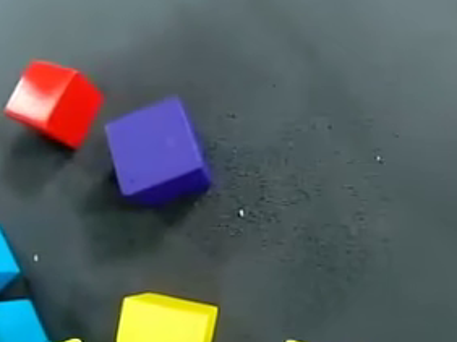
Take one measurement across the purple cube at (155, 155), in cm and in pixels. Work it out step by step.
True size ≈ 3.3 cm
Opposite edges: (114, 171), (199, 140)
Apparent size = √((199 − 114)² + (171 − 140)²) = 90 px
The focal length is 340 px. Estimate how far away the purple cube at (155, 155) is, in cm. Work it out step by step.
Distance = focal length × true size / apparent size = 340 × 3.3 / 90 = 12.5 cm
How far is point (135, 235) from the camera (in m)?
0.150
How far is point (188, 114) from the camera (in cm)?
15.3
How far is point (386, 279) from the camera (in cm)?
12.4
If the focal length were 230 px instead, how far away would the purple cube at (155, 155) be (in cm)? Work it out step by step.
Distance = focal length × true size / apparent size = 230 × 3.3 / 90 = 8.4 cm
